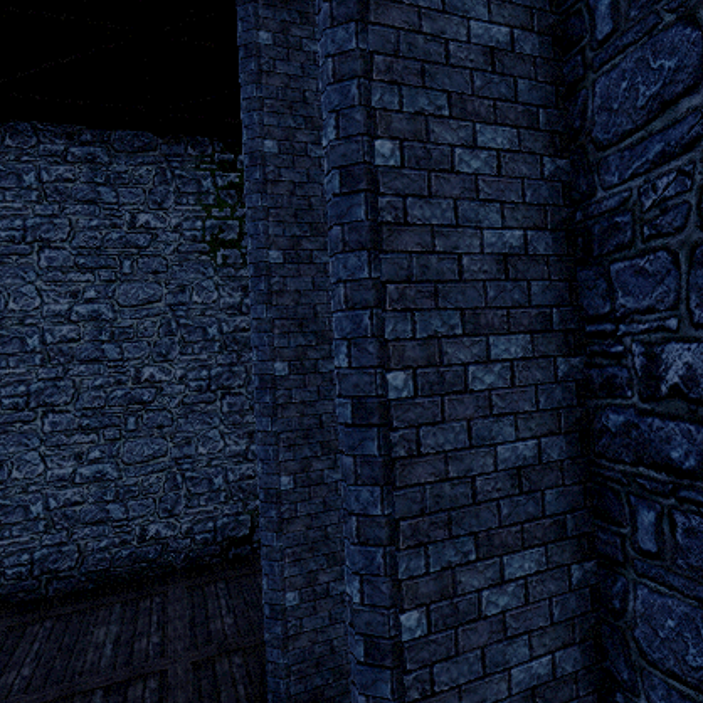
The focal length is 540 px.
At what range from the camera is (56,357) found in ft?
40.0

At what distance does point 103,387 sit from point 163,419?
1.42 m

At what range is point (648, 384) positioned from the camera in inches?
131

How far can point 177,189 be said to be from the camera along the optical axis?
12.9 meters

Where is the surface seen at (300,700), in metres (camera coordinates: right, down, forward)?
(-0.61, 4.51, 7.42)

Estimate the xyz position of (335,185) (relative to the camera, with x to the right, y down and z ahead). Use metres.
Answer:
(-0.09, -1.10, 3.51)

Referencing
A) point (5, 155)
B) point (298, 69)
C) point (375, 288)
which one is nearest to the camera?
point (375, 288)

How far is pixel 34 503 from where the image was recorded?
1209cm

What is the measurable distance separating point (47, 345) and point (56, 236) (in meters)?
2.33

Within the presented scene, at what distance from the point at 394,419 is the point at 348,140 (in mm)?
1828

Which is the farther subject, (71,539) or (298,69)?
(71,539)

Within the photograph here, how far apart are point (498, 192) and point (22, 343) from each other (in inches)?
450

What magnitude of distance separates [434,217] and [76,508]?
11.6 metres

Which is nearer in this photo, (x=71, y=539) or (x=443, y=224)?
(x=443, y=224)

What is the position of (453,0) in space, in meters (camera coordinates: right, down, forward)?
(0.72, -2.46, 3.57)

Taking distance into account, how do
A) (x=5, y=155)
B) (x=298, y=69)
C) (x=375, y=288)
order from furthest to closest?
1. (x=5, y=155)
2. (x=298, y=69)
3. (x=375, y=288)

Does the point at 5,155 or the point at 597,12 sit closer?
the point at 597,12

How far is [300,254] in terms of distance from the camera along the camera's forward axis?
741 cm

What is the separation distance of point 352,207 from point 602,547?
3014 millimetres

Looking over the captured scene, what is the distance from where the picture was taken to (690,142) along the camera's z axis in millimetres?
2879

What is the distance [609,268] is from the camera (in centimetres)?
356

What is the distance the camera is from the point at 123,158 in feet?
41.1

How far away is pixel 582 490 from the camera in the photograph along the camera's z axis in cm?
387
